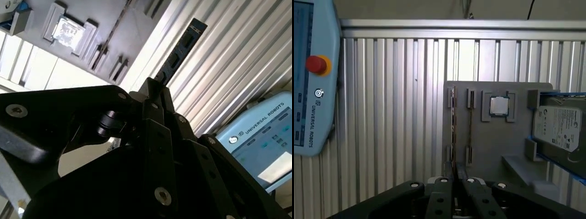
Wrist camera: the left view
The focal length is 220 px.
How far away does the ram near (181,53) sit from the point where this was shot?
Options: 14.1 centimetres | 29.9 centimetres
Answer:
14.1 centimetres
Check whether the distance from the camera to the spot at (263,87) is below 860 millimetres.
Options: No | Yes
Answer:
Yes
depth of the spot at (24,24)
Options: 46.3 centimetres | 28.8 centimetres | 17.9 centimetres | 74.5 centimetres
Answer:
28.8 centimetres
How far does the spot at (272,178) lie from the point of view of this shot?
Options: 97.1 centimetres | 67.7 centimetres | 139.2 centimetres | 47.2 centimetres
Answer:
47.2 centimetres
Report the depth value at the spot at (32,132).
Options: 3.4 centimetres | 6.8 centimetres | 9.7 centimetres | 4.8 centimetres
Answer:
6.8 centimetres
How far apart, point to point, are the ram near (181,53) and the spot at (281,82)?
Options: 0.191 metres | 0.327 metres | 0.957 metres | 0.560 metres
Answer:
0.327 metres
